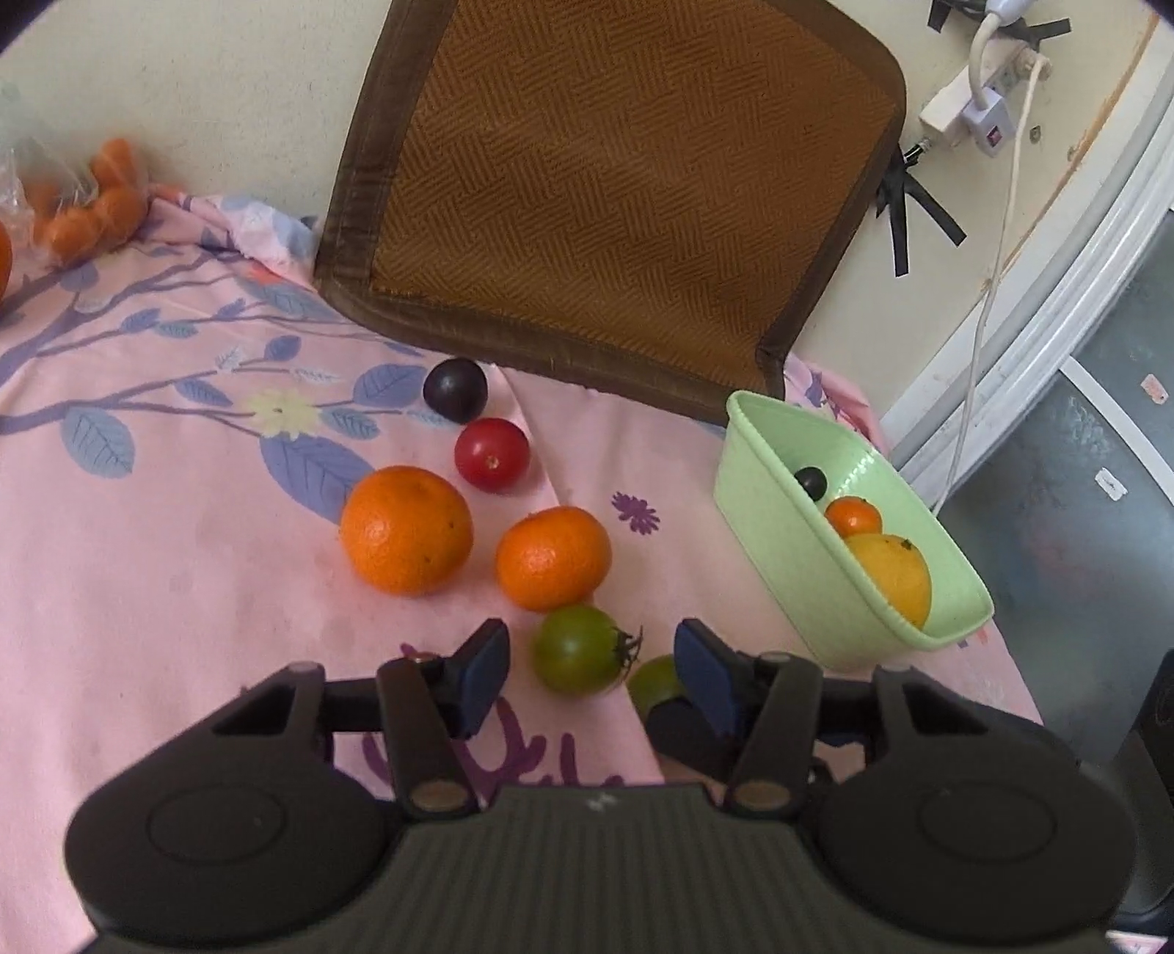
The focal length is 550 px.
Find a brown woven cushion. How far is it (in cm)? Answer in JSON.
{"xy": [625, 197], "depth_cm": 32.4}
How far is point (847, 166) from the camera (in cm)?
33.5
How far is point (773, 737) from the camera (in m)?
0.073
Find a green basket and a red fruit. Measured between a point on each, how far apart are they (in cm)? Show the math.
Green basket: pixel (850, 627), depth ≈ 21.9 cm
Red fruit: pixel (491, 452), depth ≈ 20.0 cm
Offset across the image ≈ 16.7 cm
Depth offset = 21.9 - 20.0 = 1.9 cm
Straight-line distance = √(offset across the image² + depth offset²) = √(16.7² + 1.9²) = 16.8 cm
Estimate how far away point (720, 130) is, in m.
0.303
